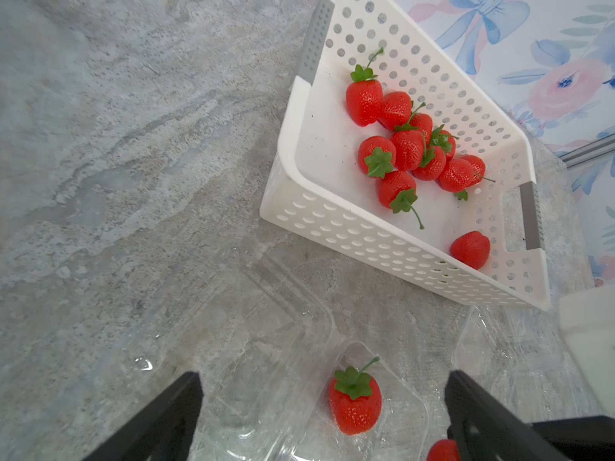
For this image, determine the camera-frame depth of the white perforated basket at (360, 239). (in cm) 18.9
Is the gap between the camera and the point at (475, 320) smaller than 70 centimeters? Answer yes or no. yes
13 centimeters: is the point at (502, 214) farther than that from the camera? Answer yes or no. yes
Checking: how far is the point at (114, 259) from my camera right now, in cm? 16.4
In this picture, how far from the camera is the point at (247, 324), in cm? 18.7
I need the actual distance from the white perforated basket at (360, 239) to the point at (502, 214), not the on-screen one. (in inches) 9.4
